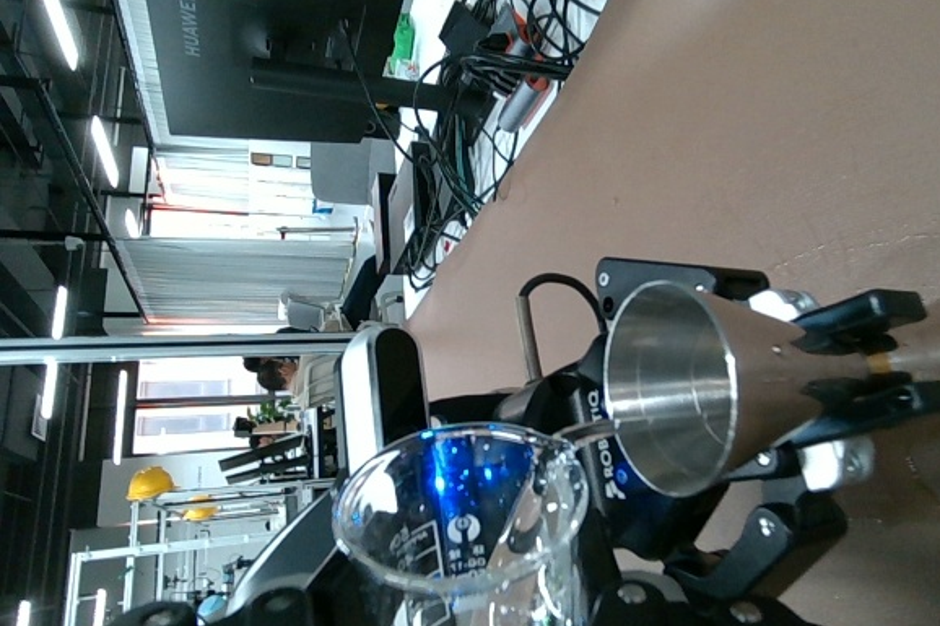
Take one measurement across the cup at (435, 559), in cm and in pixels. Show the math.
Physical span ≈ 4.5 cm
Opposite edges: (353, 559), (576, 559)
Span in the image = 576 - 353 = 223 px
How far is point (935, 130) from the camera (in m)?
0.31
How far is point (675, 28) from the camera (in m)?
0.50
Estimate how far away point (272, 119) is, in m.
1.03
